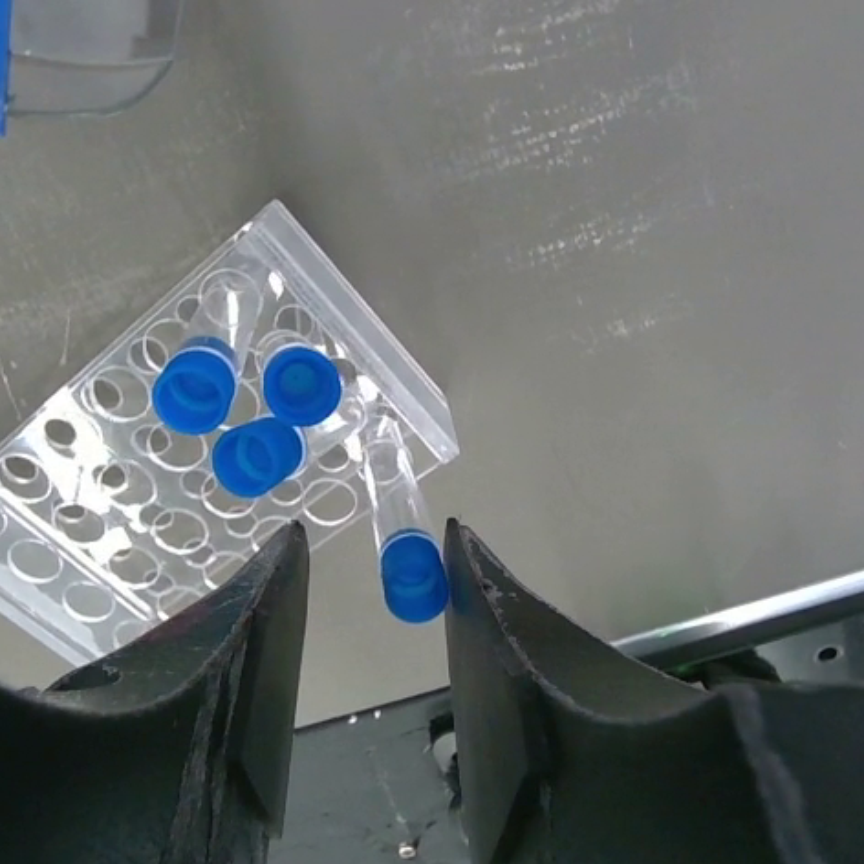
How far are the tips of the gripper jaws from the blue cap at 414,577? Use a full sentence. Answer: The blue cap at 414,577 lies roughly 2.0cm from the fingertips.
